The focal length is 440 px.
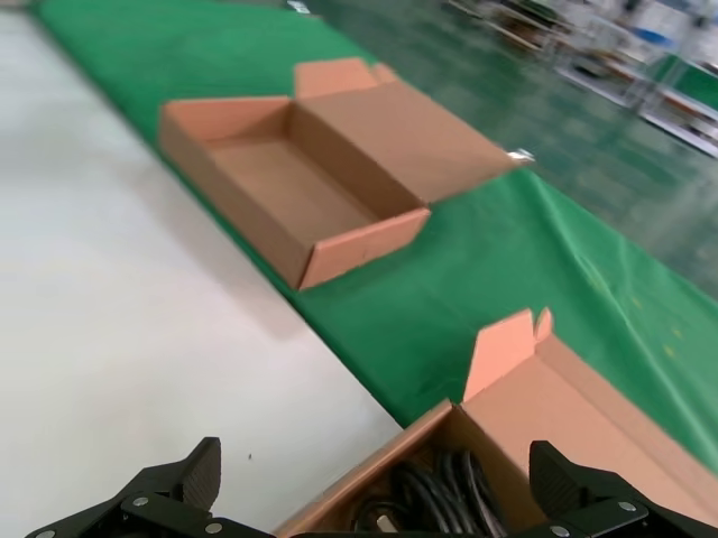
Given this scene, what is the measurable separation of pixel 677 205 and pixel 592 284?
3.347 meters

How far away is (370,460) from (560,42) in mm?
5434

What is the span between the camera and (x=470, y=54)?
14.365ft

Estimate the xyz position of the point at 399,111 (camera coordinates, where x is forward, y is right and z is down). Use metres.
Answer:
(0.607, 0.053, -0.222)

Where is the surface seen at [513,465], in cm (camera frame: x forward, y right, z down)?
(28.9, 10.1, 12.9)

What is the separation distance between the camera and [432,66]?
3752mm

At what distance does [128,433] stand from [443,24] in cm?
550.5

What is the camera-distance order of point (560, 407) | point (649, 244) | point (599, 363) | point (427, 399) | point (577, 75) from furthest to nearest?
1. point (577, 75)
2. point (649, 244)
3. point (599, 363)
4. point (560, 407)
5. point (427, 399)

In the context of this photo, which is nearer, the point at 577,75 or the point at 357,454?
the point at 357,454

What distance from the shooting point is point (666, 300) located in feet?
2.010

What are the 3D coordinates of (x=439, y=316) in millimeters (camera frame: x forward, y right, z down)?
(450, 79, 46)

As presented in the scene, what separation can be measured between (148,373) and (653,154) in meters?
4.620

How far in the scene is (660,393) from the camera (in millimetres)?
472

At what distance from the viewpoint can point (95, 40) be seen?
1.967ft

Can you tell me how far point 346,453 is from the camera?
1.042 ft

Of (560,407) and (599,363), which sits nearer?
(560,407)

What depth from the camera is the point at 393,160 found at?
0.526 metres

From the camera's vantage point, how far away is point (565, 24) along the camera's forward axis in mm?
4518

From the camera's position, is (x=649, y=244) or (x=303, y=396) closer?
(x=303, y=396)

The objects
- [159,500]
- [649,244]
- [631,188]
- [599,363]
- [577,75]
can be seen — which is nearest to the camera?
[159,500]

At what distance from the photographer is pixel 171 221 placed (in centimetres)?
42.2

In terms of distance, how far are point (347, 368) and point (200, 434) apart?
13.0cm

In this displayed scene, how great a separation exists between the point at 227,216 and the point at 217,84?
1.007 feet
